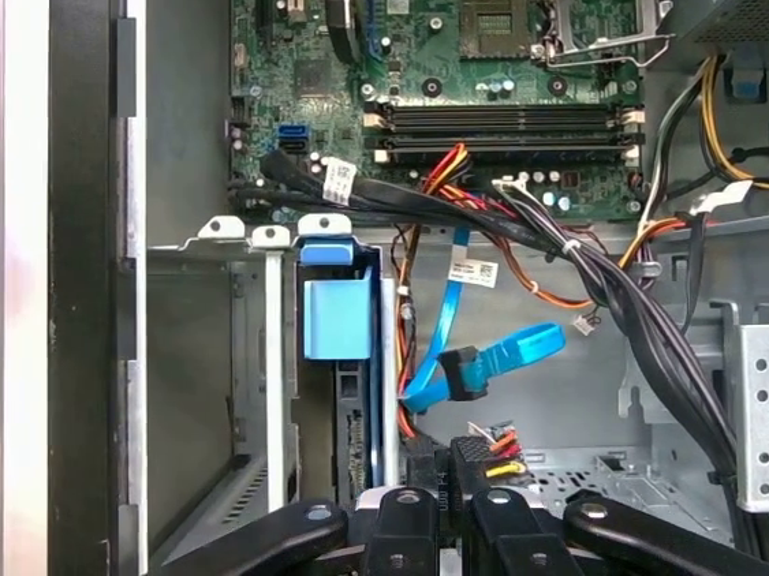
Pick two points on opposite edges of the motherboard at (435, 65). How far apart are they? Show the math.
True size ≈ 24.1 cm
Opposite edges: (233, 60), (640, 72)
Size in pixels = √((640 - 233)² + (72 - 60)²) = 407 px
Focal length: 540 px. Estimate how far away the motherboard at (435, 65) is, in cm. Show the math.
Distance from the camera = focal length × true size / size in pixels = 540 × 24.1 / 407 = 32.0 cm
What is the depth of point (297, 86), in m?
0.321
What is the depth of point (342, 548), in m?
0.101
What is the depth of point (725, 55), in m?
0.310
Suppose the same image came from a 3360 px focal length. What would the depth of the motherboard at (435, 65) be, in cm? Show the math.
Distance from the camera = focal length × true size / size in pixels = 3360 × 24.1 / 407 = 199.0 cm
